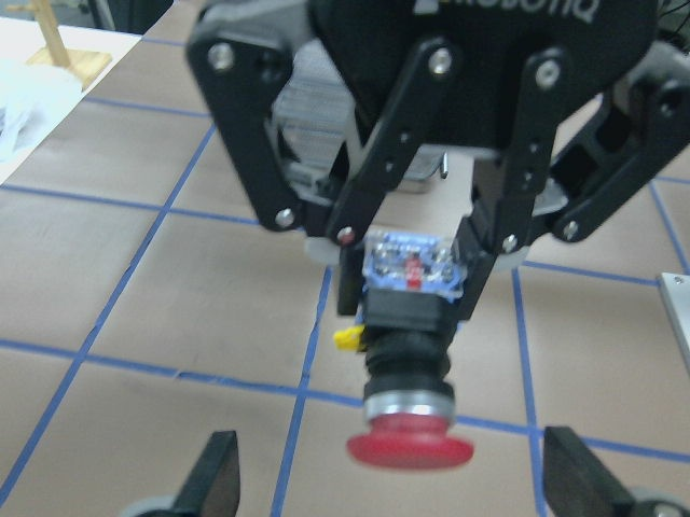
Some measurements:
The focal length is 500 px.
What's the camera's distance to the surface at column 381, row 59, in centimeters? 12.6 centimeters, roughly.
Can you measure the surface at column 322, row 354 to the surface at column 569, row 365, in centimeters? About 27.8 centimeters.
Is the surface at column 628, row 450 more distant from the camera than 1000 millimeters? Nope
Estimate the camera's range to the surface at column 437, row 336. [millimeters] Estimated at 180 millimeters.
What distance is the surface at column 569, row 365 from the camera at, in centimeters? 56.2 centimeters.
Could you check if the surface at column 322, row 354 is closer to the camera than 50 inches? Yep
